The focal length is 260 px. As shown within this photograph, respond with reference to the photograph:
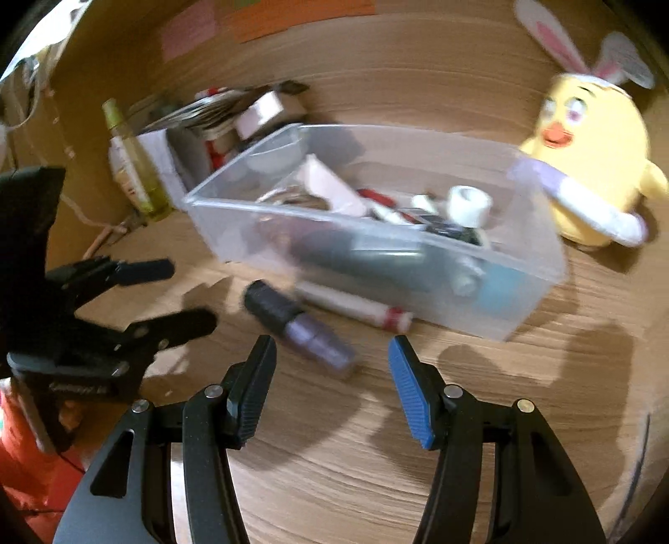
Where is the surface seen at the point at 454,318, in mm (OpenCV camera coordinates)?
(77, 25, 145)

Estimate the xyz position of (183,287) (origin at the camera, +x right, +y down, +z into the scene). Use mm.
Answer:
(-145, 10, 226)

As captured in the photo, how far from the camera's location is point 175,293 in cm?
22.3

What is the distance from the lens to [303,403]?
0.464 feet

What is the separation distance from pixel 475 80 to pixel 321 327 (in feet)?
1.062

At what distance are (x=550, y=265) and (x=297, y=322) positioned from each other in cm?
14.5

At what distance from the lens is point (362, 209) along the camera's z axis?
21.3 centimetres

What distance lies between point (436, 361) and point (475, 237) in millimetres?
95

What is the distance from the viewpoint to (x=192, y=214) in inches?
7.50

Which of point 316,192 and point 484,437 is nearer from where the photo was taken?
point 484,437

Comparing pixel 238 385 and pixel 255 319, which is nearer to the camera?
pixel 238 385

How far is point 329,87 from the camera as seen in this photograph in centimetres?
28.3

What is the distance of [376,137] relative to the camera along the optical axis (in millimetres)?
230

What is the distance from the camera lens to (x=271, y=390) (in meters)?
0.150

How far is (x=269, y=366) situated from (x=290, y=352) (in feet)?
0.222

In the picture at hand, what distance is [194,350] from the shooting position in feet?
0.579

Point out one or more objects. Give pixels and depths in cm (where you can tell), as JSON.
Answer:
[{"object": "clear plastic bin", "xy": [523, 293]}, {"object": "yellow-green bottle", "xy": [130, 168], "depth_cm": 26.7}, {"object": "black cap", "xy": [271, 305], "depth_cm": 16.3}, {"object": "red band", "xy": [394, 319]}]

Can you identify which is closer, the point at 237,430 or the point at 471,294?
the point at 237,430
